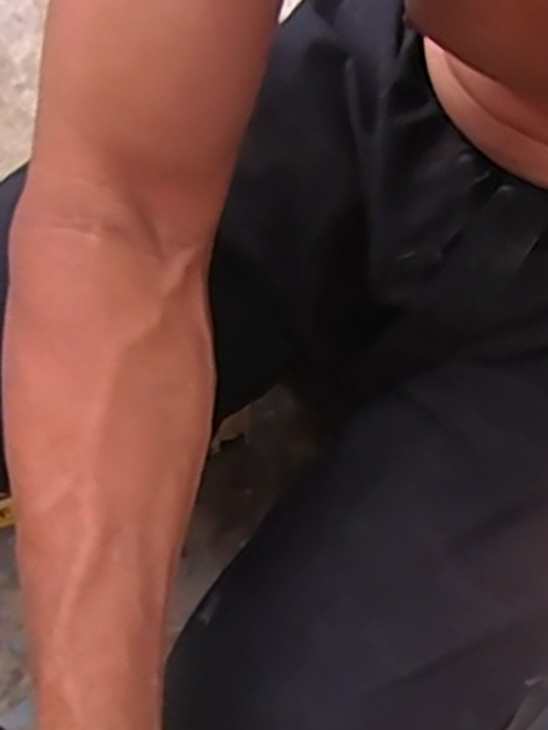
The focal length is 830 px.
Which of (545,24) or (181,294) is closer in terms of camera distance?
(545,24)

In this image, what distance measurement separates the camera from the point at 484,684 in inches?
15.72

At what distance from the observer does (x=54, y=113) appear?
306 millimetres

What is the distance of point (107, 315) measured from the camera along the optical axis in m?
0.319

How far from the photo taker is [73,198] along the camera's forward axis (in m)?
0.312

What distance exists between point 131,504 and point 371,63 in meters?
0.275

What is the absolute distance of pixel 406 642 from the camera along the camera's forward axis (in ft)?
1.291

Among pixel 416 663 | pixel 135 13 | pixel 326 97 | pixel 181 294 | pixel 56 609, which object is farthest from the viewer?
pixel 326 97

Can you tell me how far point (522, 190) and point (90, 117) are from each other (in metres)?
0.225

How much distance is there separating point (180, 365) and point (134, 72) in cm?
11.3

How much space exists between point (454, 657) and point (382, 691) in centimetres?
3.8

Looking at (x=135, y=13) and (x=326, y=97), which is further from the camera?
(x=326, y=97)

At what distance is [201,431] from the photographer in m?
0.350

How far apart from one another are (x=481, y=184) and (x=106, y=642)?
0.935 feet

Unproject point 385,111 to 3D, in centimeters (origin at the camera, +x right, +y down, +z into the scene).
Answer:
(5.9, -13.2, 44.0)

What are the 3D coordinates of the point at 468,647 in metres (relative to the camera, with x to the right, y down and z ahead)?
(0.094, 0.138, 0.392)

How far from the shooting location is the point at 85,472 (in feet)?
1.024

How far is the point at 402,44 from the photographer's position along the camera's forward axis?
45.1 cm

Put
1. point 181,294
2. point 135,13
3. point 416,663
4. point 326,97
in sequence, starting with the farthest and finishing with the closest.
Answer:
1. point 326,97
2. point 416,663
3. point 181,294
4. point 135,13

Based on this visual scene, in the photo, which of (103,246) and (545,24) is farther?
(103,246)

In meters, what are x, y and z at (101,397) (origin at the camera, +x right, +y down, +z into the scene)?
(-0.065, 0.013, 0.315)

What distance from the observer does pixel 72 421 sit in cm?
31.4

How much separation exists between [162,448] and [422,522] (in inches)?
6.02
